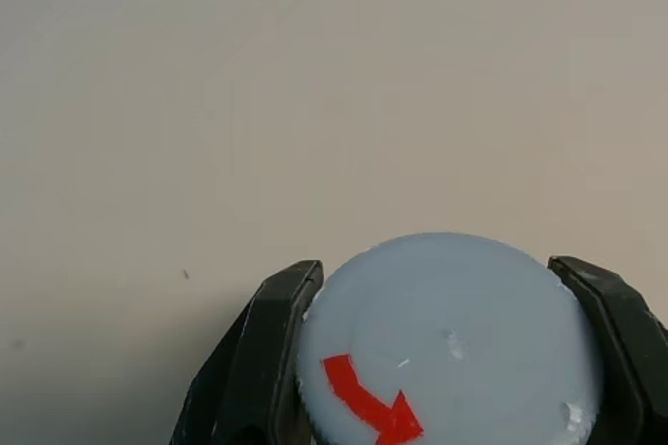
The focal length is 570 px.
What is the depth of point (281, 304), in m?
0.101
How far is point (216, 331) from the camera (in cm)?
15.2
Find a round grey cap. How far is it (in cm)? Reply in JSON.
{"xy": [453, 360], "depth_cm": 9.1}
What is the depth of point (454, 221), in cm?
18.3
